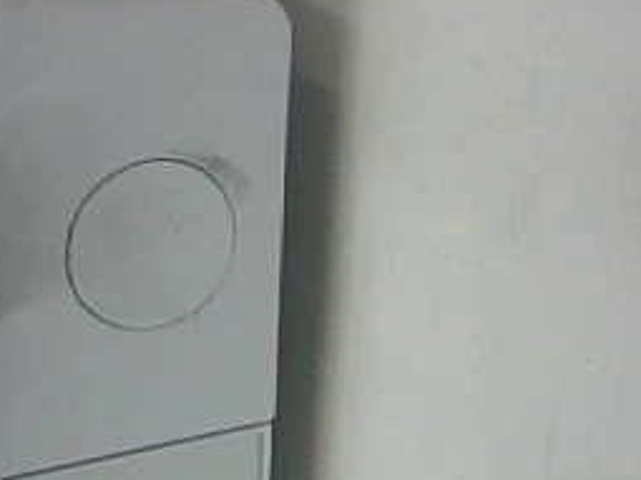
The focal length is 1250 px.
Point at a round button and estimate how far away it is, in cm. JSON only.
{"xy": [149, 240], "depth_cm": 24.1}
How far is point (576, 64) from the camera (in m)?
0.185
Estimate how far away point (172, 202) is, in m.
0.239
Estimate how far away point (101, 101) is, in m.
0.225
